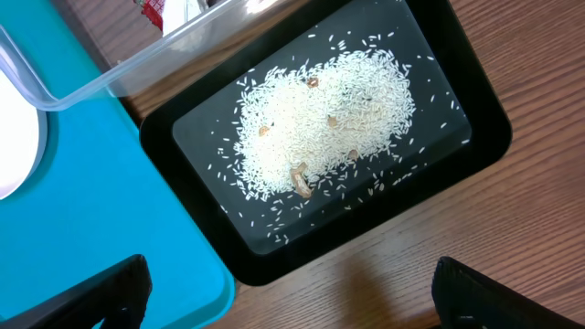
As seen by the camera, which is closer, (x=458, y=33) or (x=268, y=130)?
(x=458, y=33)

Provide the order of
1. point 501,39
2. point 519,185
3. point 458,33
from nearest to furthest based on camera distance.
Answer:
point 458,33 → point 501,39 → point 519,185

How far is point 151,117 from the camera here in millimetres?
257

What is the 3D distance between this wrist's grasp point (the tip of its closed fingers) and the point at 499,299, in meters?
0.056

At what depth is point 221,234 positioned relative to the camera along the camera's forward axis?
298 millimetres

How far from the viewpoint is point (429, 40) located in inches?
10.26

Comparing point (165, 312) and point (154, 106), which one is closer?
point (154, 106)

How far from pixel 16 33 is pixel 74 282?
0.270 metres

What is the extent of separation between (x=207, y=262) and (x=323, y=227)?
0.434 ft

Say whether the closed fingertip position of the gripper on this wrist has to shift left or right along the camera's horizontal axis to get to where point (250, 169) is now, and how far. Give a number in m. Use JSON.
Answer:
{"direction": "left", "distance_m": 0.039}

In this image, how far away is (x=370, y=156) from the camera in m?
0.287

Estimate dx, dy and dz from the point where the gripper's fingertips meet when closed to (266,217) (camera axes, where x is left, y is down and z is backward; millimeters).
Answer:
(24, 21, -213)

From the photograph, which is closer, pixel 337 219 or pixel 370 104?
pixel 370 104

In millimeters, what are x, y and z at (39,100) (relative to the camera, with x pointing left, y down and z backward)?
(169, -42, -198)

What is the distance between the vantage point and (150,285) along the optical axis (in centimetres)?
9.6

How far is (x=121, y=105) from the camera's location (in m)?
0.288

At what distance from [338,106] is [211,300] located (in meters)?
0.253

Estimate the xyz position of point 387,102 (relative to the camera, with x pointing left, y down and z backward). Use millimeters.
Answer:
(-90, -56, -275)

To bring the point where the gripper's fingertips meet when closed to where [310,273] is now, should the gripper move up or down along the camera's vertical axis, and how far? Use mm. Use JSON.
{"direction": "down", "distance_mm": 85}

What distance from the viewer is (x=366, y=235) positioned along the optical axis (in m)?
0.307

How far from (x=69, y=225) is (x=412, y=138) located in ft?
1.226

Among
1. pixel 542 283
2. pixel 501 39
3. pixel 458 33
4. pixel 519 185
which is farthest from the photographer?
pixel 542 283

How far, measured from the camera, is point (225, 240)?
0.981 ft

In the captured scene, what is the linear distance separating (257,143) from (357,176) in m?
0.104

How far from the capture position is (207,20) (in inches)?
7.18

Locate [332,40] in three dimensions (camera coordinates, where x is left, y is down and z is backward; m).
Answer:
(-0.038, -0.111, -0.267)

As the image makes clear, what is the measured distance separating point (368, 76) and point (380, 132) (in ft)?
0.173
